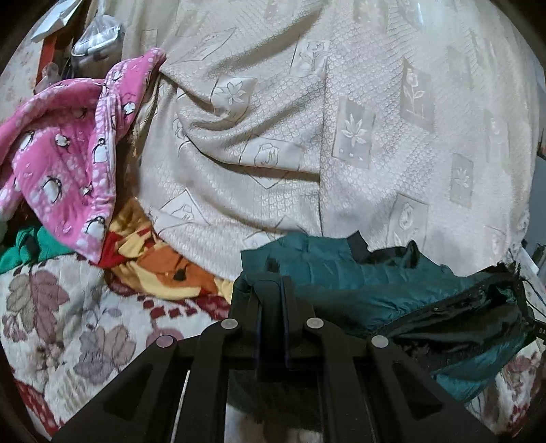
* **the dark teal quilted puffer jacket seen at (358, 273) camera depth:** 12.2 inches
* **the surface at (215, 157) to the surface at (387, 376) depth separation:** 14.0 inches
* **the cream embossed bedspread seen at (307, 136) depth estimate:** 15.1 inches
